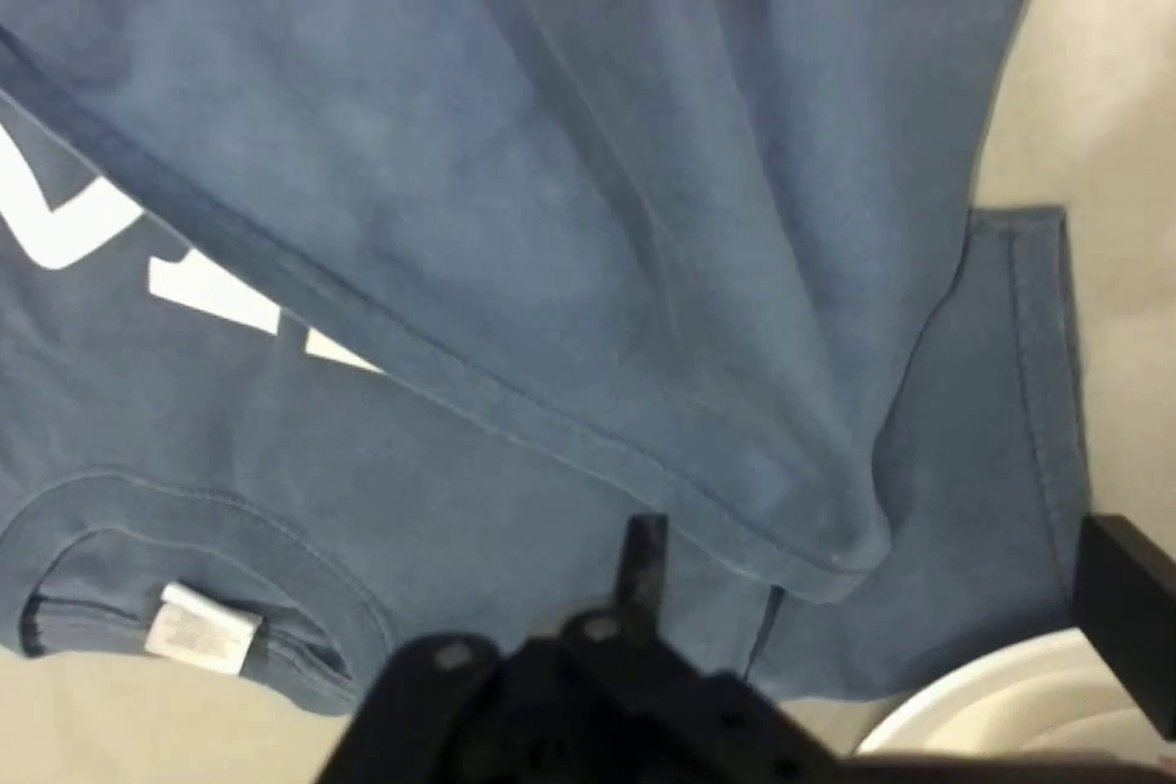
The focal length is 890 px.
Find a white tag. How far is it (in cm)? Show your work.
Position in the image: (203, 628)
Edges: (156, 615), (247, 652)
Apparent size = √((247 - 156)² + (652 - 615)²) = 98 px
Physical size ≈ 3.5 cm
Depth = focal length · physical size / apparent size = 890 · 3.5 / 98 = 31.8 cm
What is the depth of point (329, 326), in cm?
29.2
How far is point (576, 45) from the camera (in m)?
0.254
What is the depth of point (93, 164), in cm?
26.4
